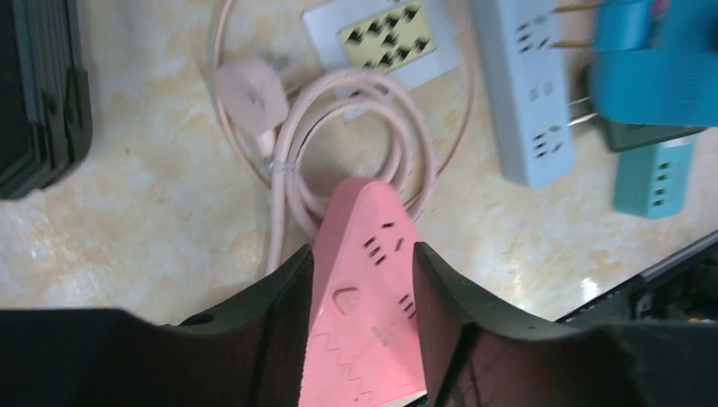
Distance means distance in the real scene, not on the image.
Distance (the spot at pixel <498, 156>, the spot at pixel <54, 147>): 25.2 centimetres
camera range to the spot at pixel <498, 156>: 26.9 centimetres
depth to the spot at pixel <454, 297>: 8.9 centimetres
